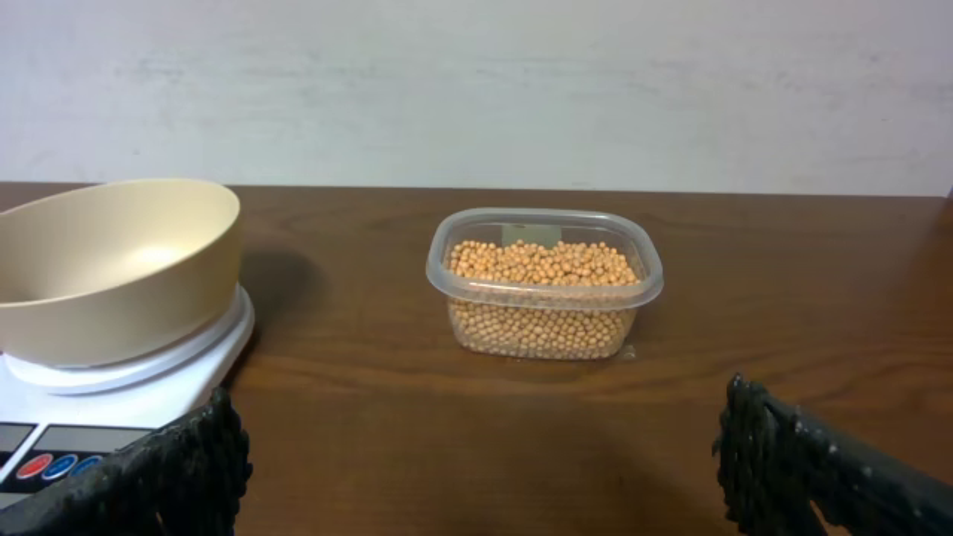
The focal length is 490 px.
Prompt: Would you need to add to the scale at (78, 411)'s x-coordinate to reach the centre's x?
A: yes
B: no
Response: A

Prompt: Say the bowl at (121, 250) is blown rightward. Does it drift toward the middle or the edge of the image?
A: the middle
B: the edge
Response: A

